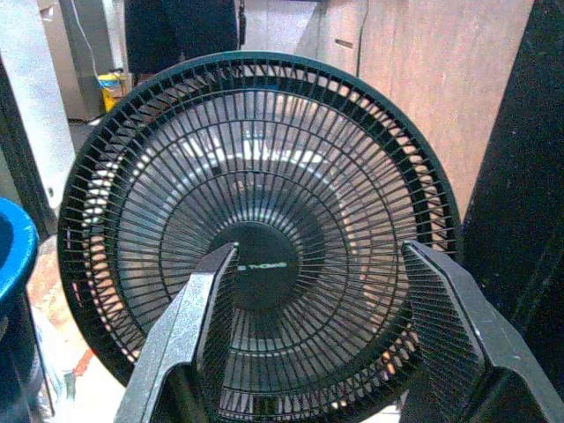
**Question:** What's the distance from my viewpoint to the surface at (297,60)?
**Answer:** Approximately 11.0in.

**Question:** closer to camera: the surface at (345,409) or the surface at (40,162)?
**Answer:** It looks like the surface at (345,409) is nearer.

**Question:** Let me know the depth of the surface at (60,213).
**Answer:** The camera is 11.8in from the surface at (60,213).

**Question:** Can you tell how far the surface at (120,290) is from the camera?
**Answer:** Roughly 12.5in.

**Question:** Which is the more distant of the surface at (360,287) and the surface at (192,316)?
**Answer:** The surface at (360,287), by depth.

